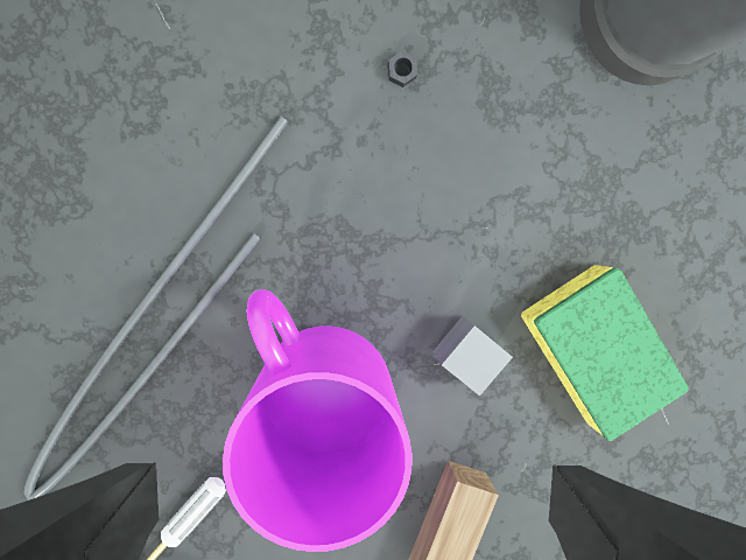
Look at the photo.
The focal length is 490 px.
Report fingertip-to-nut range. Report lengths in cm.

approximately 25.2 centimetres

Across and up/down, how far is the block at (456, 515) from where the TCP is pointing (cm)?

right: 5.8 centimetres / down: 12.5 centimetres

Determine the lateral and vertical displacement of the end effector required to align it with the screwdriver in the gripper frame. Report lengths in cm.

left: 10.3 centimetres / down: 12.7 centimetres

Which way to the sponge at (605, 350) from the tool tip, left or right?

right

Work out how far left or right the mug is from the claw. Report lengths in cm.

left: 2.7 centimetres

